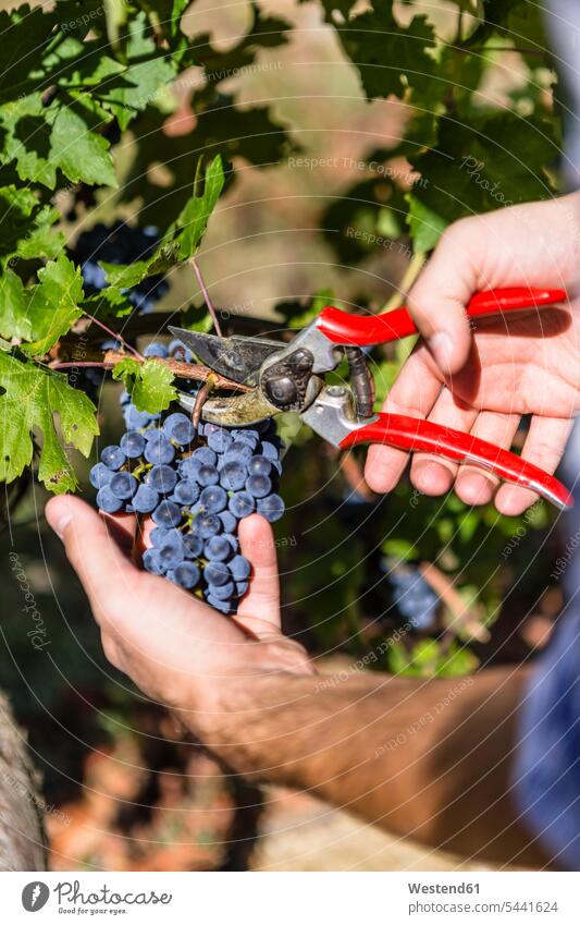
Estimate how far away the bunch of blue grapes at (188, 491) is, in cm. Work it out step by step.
Endpoints: (102, 448), (273, 522)
True span ~ 8.8 cm
Span in the image = sqrt((273 - 102)**2 + (522 - 448)**2) = 186 px
Focal length ~ 1910 px
Depth = focal length * true span / span in the image = 1910 * 8.8 / 186 = 90.4 cm
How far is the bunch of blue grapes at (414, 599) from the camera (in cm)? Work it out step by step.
Endpoints: (388, 559), (432, 626)
True span ~ 4.9 cm
Span in the image = sqrt((432 - 388)**2 + (626 - 559)**2) = 80 px
Depth = focal length * true span / span in the image = 1910 * 4.9 / 80 = 117.0 cm
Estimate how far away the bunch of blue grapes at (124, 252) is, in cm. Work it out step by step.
Endpoints: (68, 250), (154, 250)
True span ~ 4.5 cm
Span in the image = 154 - 68 = 86 px
Depth = focal length * true span / span in the image = 1910 * 4.5 / 86 = 99.9 cm
